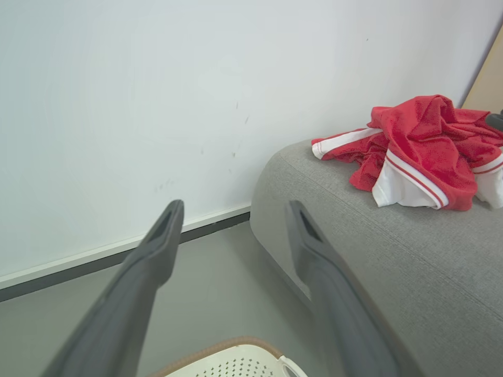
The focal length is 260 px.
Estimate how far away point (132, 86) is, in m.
0.474
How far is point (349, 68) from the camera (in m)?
0.722
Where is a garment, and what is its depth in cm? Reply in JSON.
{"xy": [426, 152], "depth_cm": 38.2}
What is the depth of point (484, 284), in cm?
31.0
